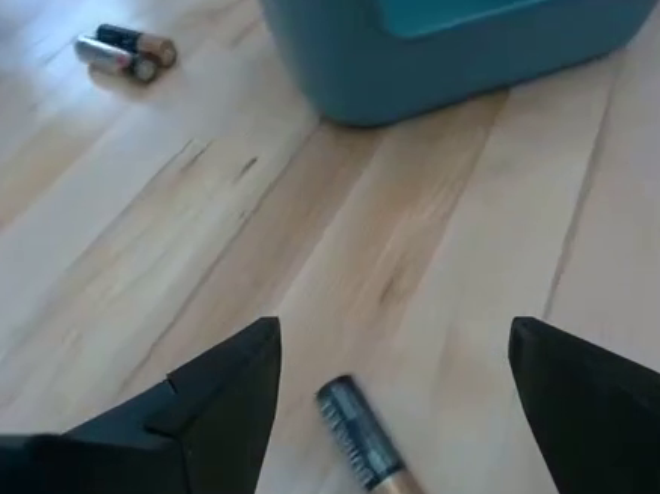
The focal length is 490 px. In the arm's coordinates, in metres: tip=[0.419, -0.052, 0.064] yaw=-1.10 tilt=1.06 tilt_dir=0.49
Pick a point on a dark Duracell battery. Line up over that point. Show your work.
Dark Duracell battery: pixel (378, 467)
Where the gripper would land: (387, 423)
Gap right in the image ≈ -0.003 m
Gap up in the image ≈ -0.013 m
Image right, in the arm's axes = (cos(yaw), sin(yaw)) = (cos(-1.10), sin(-1.10)) = (0.454, -0.891)
Image up, in the arm's axes = (-sin(yaw), cos(yaw)) = (0.891, 0.454)
Move = gap right × image right + gap up × image up = -0.003 × (0.454, -0.891) + (-0.013) × (0.891, 0.454) = (-0.013, -0.003) m
Goal = tip + move = (0.419, -0.052) + (-0.013, -0.003) = (0.406, -0.055) m
Length of the move = √((-0.013)² + (-0.003)²) = 0.013 m
Lined up before the move (within 0.02 m)? 0.013 < 0.02, so yes
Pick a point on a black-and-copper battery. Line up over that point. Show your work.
Black-and-copper battery: pixel (124, 38)
Where the gripper would land: (387, 423)
Gap right in the image ≈ -0.135 m
Gap up in the image ≈ 0.209 m
Image right, in the arm's axes = (cos(yaw), sin(yaw)) = (cos(-1.10), sin(-1.10)) = (0.454, -0.891)
Image up, in the arm's axes = (-sin(yaw), cos(yaw)) = (0.891, 0.454)
Move = gap right × image right + gap up × image up = -0.135 × (0.454, -0.891) + 0.209 × (0.891, 0.454) = (0.125, 0.215) m
Goal = tip + move = (0.419, -0.052) + (0.125, 0.215) = (0.544, 0.163) m
Length of the move = √(0.125² + 0.215²) = 0.249 m
Lined up before the move (within 0.02 m)? 0.249 ≥ 0.02, so no
